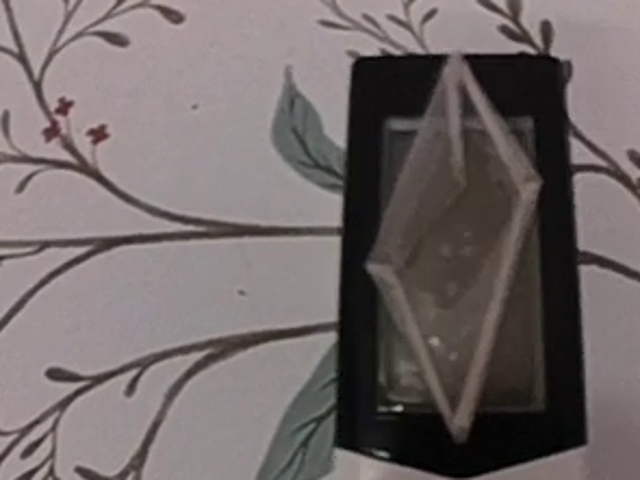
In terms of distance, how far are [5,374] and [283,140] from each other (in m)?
0.061

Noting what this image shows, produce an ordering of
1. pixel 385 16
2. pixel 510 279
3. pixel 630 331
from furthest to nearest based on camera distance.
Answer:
pixel 385 16
pixel 630 331
pixel 510 279

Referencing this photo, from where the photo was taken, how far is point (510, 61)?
92 mm

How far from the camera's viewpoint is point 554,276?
0.081 m

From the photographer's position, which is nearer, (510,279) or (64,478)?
(510,279)

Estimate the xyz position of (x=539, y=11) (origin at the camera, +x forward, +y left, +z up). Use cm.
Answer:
(12.7, -3.8, 4.2)

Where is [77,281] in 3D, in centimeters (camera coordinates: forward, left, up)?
(12.0, 4.1, -0.6)

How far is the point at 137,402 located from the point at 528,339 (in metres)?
0.062

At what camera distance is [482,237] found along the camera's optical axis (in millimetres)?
84

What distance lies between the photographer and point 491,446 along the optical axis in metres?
0.075

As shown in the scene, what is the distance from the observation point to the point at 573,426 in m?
0.075

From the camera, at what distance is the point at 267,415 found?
107 mm

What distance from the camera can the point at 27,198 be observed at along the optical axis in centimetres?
12.8

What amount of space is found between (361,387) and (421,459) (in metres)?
0.010

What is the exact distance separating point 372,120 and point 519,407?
0.039 metres

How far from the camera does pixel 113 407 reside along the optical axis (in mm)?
111

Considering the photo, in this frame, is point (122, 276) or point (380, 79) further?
point (122, 276)

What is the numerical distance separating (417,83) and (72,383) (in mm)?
70

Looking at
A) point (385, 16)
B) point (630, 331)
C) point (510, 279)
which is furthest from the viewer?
point (385, 16)

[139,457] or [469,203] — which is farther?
[139,457]

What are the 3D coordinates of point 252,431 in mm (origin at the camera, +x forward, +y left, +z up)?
(107, 10, -28)

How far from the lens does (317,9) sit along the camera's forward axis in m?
0.133

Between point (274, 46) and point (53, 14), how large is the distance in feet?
0.164
